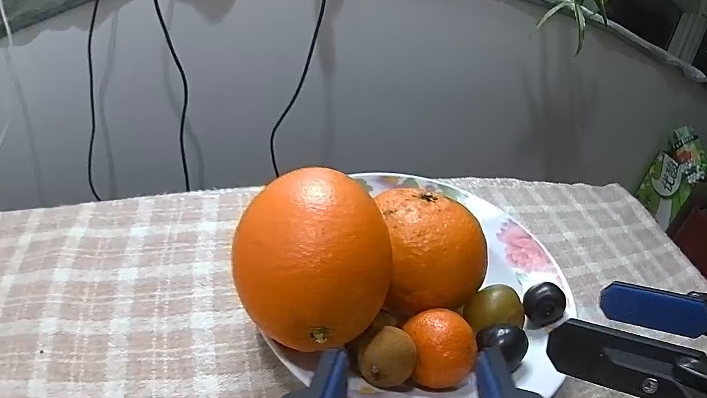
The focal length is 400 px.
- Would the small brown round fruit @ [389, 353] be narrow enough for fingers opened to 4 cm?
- yes
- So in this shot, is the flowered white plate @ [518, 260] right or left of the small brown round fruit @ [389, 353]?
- right
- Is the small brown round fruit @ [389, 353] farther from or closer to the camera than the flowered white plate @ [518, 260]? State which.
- closer
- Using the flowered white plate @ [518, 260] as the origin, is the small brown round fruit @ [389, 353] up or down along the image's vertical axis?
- down
